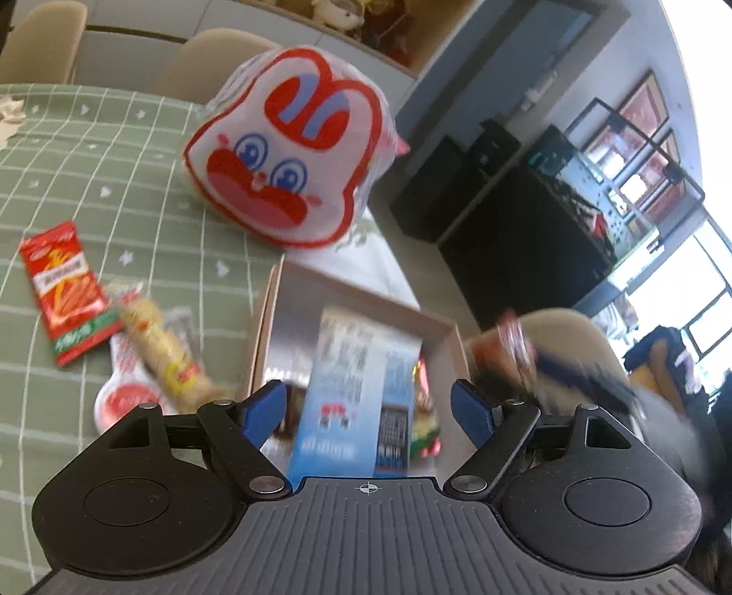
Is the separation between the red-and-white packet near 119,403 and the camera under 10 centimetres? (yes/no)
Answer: No
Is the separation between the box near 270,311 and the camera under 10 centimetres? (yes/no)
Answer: No
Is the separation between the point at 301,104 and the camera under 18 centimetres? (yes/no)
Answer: No
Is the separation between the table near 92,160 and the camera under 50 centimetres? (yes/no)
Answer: Yes
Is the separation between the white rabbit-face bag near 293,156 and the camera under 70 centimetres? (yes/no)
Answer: Yes
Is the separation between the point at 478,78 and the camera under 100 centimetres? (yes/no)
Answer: No
